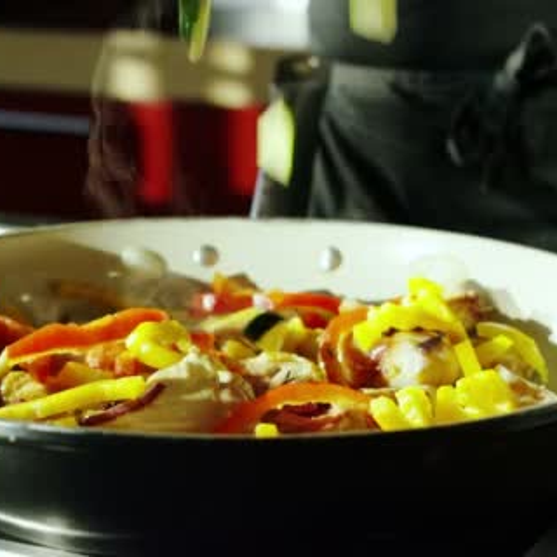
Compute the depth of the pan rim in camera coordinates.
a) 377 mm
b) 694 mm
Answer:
b
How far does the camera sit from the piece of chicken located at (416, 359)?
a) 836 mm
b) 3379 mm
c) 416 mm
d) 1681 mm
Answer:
a
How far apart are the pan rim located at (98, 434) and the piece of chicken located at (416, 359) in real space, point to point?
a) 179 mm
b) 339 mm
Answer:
a
